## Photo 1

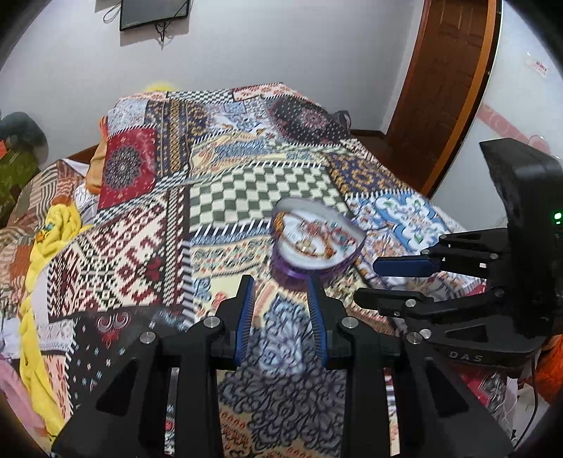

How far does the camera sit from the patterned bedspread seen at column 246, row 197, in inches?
10.3
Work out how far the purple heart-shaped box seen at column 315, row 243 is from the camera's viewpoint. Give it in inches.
8.2
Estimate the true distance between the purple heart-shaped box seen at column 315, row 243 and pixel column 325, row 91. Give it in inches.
66.3
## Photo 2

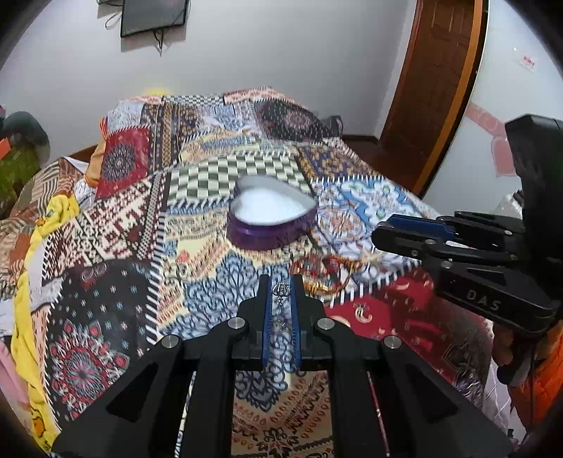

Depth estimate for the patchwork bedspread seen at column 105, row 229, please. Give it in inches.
8.2
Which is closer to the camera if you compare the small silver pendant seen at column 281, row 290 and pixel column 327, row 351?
pixel column 327, row 351
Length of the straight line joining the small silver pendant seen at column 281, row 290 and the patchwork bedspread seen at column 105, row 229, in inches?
9.1
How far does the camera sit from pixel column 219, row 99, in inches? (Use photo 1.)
25.3
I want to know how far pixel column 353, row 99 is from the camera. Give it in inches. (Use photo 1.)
62.6
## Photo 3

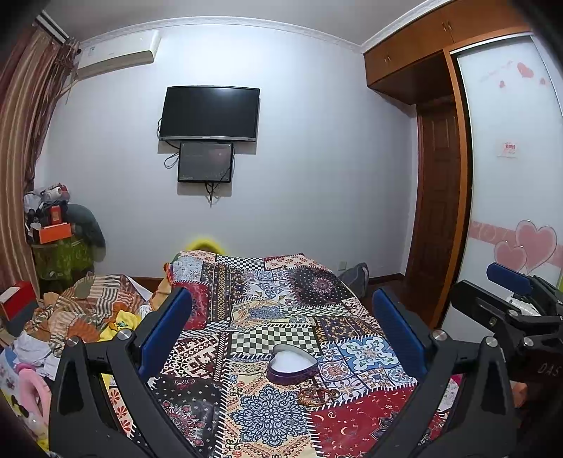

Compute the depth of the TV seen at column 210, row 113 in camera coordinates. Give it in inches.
53.4
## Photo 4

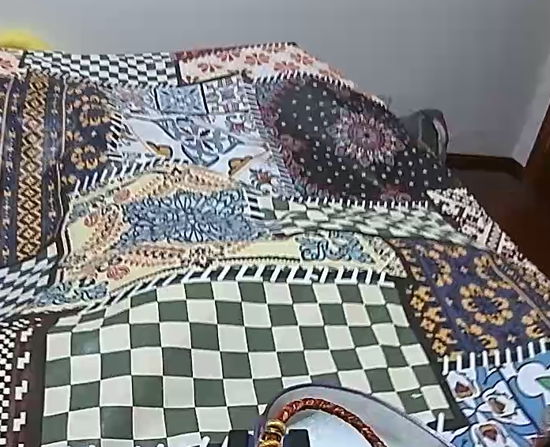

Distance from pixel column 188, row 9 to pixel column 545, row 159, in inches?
62.7
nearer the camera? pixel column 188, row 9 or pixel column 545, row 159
pixel column 188, row 9
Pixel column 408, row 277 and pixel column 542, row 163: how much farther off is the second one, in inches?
63.8
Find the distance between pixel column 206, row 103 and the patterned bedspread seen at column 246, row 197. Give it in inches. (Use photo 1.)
21.9
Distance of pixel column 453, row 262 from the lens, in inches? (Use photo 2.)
3.7
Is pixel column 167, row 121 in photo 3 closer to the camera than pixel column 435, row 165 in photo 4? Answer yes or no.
No
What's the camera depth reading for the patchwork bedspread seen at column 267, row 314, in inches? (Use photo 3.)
25.0
